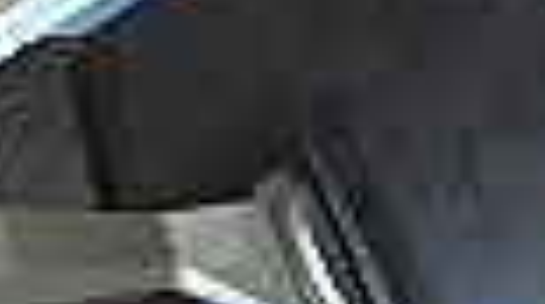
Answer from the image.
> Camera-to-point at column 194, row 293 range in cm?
27 centimetres
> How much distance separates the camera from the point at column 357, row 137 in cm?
42 centimetres
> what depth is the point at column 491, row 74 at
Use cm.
39 centimetres
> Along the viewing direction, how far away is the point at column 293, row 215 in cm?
34 centimetres
